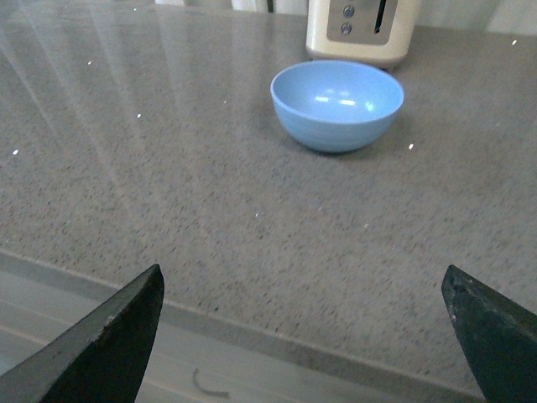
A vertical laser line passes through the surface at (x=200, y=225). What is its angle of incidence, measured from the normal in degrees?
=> 0
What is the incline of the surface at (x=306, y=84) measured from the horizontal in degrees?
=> 68
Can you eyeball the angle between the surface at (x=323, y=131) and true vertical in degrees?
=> 18
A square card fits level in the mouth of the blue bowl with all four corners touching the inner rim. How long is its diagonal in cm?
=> 13
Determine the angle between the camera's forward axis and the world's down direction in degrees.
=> 46
